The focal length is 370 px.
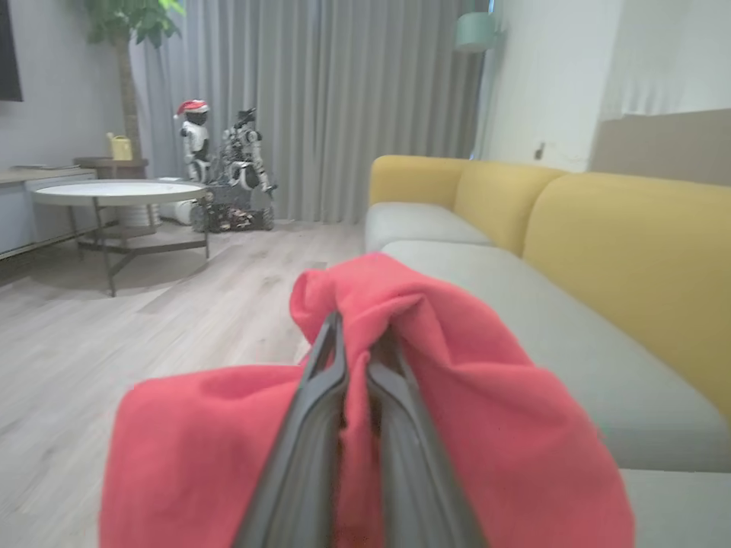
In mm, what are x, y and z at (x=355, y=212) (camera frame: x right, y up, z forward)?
(-103, 613, 3764)

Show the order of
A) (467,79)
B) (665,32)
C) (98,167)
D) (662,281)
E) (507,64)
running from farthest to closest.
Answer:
(467,79)
(507,64)
(98,167)
(665,32)
(662,281)

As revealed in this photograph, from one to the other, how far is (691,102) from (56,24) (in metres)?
3.509

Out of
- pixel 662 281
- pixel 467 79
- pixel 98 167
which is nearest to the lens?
pixel 662 281

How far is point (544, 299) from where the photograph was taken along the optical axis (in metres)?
0.965

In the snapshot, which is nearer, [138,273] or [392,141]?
[138,273]

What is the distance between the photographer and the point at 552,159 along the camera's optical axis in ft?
6.686

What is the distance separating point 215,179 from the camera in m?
3.299

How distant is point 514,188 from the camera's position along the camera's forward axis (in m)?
1.705

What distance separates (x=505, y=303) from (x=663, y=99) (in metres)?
1.335

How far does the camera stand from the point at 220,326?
4.832 feet

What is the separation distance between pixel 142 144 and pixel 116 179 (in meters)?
1.189

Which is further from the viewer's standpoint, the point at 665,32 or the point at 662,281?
the point at 665,32

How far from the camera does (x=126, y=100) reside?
9.065ft

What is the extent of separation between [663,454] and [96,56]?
380.7cm

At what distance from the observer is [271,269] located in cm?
220.5

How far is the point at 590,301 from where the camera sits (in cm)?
107.1

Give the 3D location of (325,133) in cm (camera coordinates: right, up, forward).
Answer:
(-37.7, 132.2, 354.3)

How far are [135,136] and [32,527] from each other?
2.940 meters

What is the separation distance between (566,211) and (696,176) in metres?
0.370

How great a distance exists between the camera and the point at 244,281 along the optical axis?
1.970 meters

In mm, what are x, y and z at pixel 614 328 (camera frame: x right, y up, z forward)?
(576, -126, 860)

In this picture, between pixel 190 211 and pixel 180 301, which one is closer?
pixel 180 301
